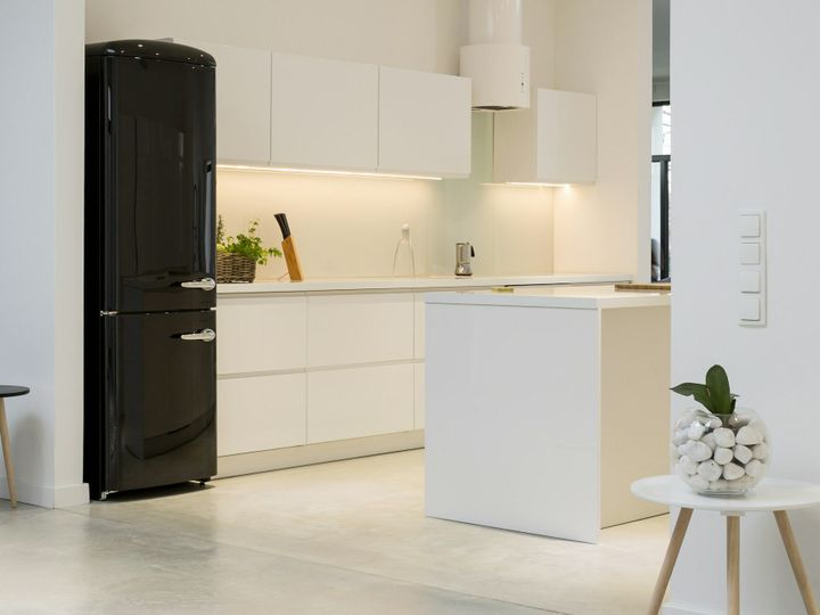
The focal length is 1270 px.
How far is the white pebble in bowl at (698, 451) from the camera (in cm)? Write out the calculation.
Opposite edges: (683, 452), (712, 452)
Real size ≈ 6.6 cm
Size in the image = 712 − 683 = 29 px
Depth = focal length × real size / size in the image = 1270 × 6.6 / 29 = 289.0 cm
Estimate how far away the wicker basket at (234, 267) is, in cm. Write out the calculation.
Opposite edges: (216, 267), (256, 267)
Real size ≈ 18.9 cm
Size in the image = 256 − 216 = 40 px
Depth = focal length × real size / size in the image = 1270 × 18.9 / 40 = 600.1 cm
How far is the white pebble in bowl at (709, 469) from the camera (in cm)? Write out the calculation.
Opposite edges: (697, 471), (722, 471)
Real size ≈ 5.7 cm
Size in the image = 722 − 697 = 25 px
Depth = focal length × real size / size in the image = 1270 × 5.7 / 25 = 289.6 cm
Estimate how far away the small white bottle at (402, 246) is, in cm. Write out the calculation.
Opposite edges: (404, 223), (404, 274)
Real size ≈ 30.0 cm
Size in the image = 274 − 223 = 51 px
Depth = focal length × real size / size in the image = 1270 × 30.0 / 51 = 747.1 cm
